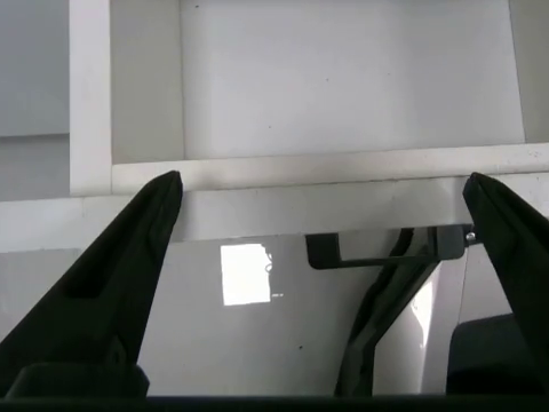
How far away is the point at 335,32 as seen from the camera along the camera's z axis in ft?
1.043

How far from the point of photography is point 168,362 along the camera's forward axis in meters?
0.614

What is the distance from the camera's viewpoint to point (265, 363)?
0.618 m

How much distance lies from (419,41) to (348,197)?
0.758 ft

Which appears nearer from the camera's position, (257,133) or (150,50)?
(150,50)

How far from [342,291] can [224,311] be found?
200 millimetres

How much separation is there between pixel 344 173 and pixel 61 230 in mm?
125

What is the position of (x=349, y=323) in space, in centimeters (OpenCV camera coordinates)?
(12.7, 19.9, 62.2)

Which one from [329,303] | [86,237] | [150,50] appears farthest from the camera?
[329,303]

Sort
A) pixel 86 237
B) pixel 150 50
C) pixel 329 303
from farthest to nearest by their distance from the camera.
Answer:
1. pixel 329 303
2. pixel 150 50
3. pixel 86 237

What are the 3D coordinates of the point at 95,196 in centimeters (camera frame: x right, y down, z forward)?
(-8.1, -0.4, 17.4)

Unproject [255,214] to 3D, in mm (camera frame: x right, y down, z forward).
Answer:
(-8, 4, 162)

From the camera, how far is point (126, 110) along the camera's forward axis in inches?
7.81

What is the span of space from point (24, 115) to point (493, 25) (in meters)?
0.535

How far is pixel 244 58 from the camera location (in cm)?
31.6

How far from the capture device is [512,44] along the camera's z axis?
0.317 m

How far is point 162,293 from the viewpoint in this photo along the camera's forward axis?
624 millimetres

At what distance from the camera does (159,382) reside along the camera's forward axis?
60.9cm

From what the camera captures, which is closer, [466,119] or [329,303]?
[466,119]

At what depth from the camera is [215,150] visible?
31.2 cm

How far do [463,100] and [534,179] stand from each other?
180 millimetres

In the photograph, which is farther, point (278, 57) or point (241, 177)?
point (278, 57)

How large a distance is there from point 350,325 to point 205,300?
247 mm
